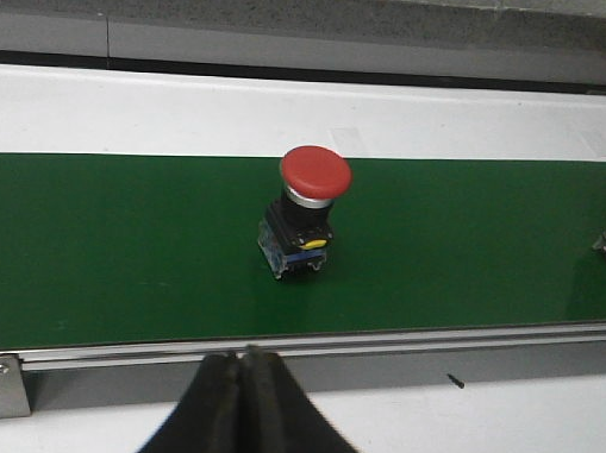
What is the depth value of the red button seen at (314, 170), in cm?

Somewhere near 29.9 cm.

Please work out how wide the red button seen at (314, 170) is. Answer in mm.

Around 37 mm across.

